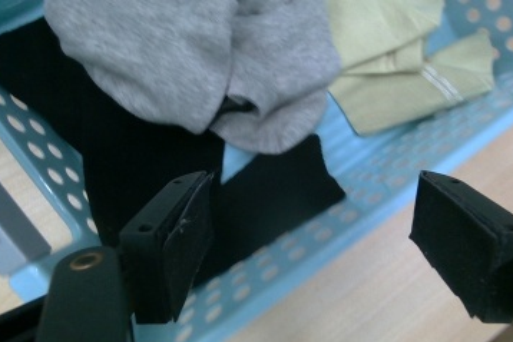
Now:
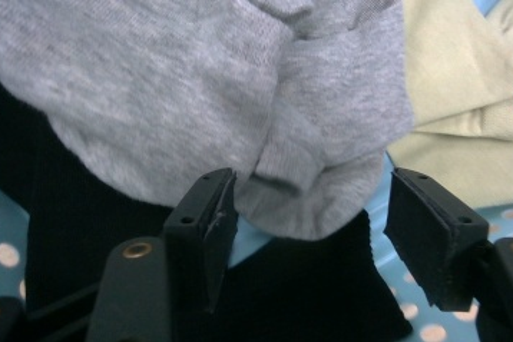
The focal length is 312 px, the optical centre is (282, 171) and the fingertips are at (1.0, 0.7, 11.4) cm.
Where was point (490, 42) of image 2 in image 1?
[392, 2]
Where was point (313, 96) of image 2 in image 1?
[263, 50]
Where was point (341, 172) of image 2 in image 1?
[293, 104]
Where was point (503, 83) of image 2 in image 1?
[404, 31]
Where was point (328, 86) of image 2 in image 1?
[273, 42]
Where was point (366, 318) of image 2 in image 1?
[318, 196]
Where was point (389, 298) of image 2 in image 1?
[332, 182]
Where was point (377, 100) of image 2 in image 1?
[310, 50]
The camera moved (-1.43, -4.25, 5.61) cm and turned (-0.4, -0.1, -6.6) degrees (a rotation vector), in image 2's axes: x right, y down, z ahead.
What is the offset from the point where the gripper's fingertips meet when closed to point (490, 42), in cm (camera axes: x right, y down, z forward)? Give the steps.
Same point in image 1: (392, 2)
Lens distortion: small
Corrected for the turn = (392, 2) rotated by (0.4, 0.1, 6.6) degrees = (412, 13)
Disparity in x = 412 - 490 = -78 px
Pixels from centre = 412 - 282 = 130 px
Depth = (focal length × move right - pixels from centre × move ahead) / disparity = (312 × (-1.43) - 130 × 5.61) / (-78) = (-446.16 - 729.3) / (-78) = -1175.46 / (-78) = 15.1 cm
Right of the camera ≈ 10.2 cm
Down from the camera ≈ -6.4 cm
From the fingertips = (right, down, depth) - fingertips = (10.2, -6.4, 15.1) - (1.0, 0.7, 11.4) = (9.2, -7.1, 3.7) cm
Between the fingers? no
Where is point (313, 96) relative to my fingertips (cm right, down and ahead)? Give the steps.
Same point in image 1: (263, 50)
Lens distortion: small
Corrected for the turn = (263, 50) rotated by (0.4, 0.1, 6.6) degrees = (278, 46)
Disparity in y = 46 - 96 = -50 px
Pixels from centre = 46 - 171 = -125 px
Depth = (focal length × move down - pixels from centre × move ahead) / disparity = (312 × (-4.25) - (-125) × 5.61) / (-50) = (-1326 - (-701.25)) / (-50) = -624.75 / (-50) = 12.5 cm
Right of the camera = (x - centre x) × depth / focal length = (313 - 282) × 12.5 / 312 = 1.2 cm
Down from the camera = (y - centre y) × depth / focal length = (96 - 171) × 12.5 / 312 = -3.0 cm
From the fingertips = (right, down, depth) - fingertips = (1.2, -3.0, 12.5) - (1.0, 0.7, 11.4) = (0.2, -3.7, 1.1) cm
Between the fingers? no
